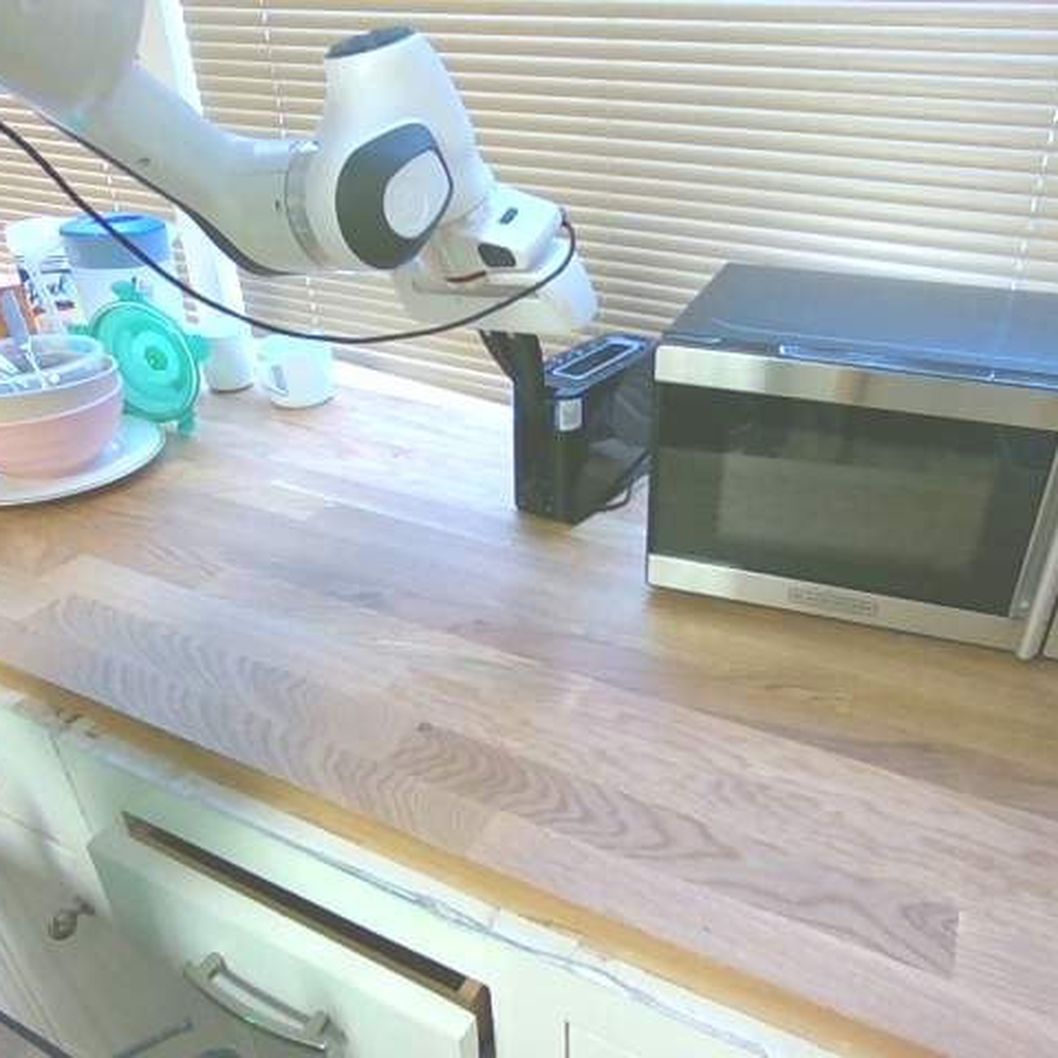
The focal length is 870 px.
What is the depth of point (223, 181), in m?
0.61
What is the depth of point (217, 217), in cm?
62.0
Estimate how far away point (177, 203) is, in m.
0.61
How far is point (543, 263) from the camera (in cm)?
69.1
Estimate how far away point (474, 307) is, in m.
0.77
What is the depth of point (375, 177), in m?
0.57
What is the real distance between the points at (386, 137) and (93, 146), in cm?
17.8
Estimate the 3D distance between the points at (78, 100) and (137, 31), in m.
0.05
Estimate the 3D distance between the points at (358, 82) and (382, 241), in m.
0.11
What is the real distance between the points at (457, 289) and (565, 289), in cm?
12.0
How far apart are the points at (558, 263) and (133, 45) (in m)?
0.33
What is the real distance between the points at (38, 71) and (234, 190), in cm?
19.7
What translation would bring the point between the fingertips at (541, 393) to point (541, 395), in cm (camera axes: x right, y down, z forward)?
0.1, 0.5, -1.6
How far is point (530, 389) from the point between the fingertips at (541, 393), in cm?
2.0
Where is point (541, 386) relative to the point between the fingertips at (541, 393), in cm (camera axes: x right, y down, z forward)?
0.2, -0.3, -2.1
